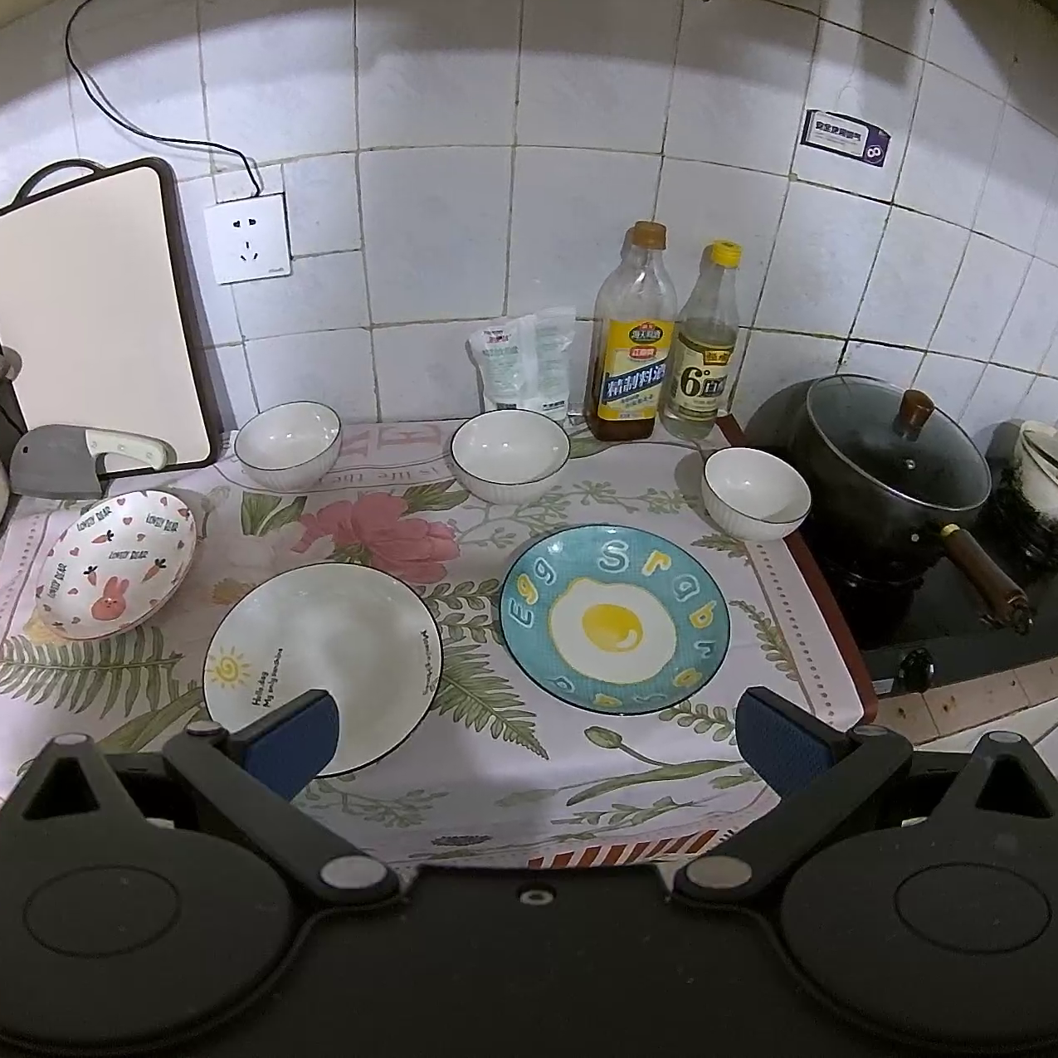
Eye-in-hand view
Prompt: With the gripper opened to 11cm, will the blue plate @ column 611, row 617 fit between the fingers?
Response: No.

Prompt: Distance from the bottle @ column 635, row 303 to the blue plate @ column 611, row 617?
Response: Going straight from the blue plate @ column 611, row 617 to the bottle @ column 635, row 303 covers 32.5cm.

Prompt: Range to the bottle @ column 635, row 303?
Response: Relative to the camera, the bottle @ column 635, row 303 sits at a depth of 60.4cm.

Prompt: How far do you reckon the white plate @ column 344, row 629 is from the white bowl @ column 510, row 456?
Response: The white bowl @ column 510, row 456 lies at a distance from the white plate @ column 344, row 629 of about 26.2cm.

